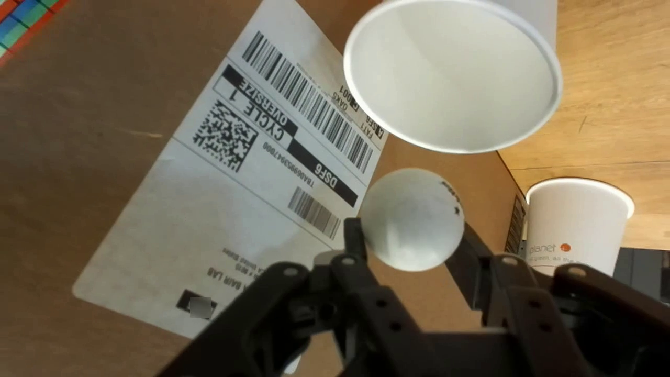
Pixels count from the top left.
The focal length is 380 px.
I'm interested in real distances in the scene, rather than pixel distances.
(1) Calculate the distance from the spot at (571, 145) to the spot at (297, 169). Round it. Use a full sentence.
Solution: Taking depth into account, the spot at (571, 145) and the spot at (297, 169) are 10 inches apart.
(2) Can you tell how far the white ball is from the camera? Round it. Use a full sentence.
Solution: The white ball has a depth from the camera of 6 inches.
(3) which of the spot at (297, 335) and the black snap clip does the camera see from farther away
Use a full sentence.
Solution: I can't tell, because I don't see any black snap clip.
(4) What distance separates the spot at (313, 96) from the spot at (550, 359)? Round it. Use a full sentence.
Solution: distance from the spot at (313, 96) to the spot at (550, 359) is roughly 6 inches
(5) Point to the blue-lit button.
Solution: There isn't a blue-lit button in this view.
